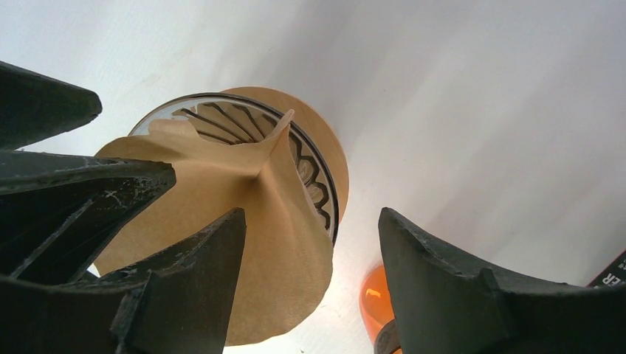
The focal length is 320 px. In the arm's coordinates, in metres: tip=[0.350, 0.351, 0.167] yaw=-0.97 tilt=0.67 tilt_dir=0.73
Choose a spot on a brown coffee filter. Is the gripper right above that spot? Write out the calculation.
Brown coffee filter: at (283, 252)
Where the gripper would land: (312, 213)
Error right in the image ≈ -0.011 m
Error up in the image ≈ -0.012 m
Image right, in the arm's axes = (cos(yaw), sin(yaw)) = (cos(-0.97), sin(-0.97)) = (0.565, -0.825)
Image up, in the arm's axes = (-sin(yaw), cos(yaw)) = (0.825, 0.565)
Move = error right × image right + error up × image up = -0.011 × (0.565, -0.825) + (-0.012) × (0.825, 0.565) = (-0.016, 0.002) m
Goal = tip + move = (0.350, 0.351) + (-0.016, 0.002) = (0.334, 0.353) m
Length of the move = √((-0.016)² + 0.002²) = 0.016 m
Lined up (within 0.02 m)? 0.016 < 0.02, so yes
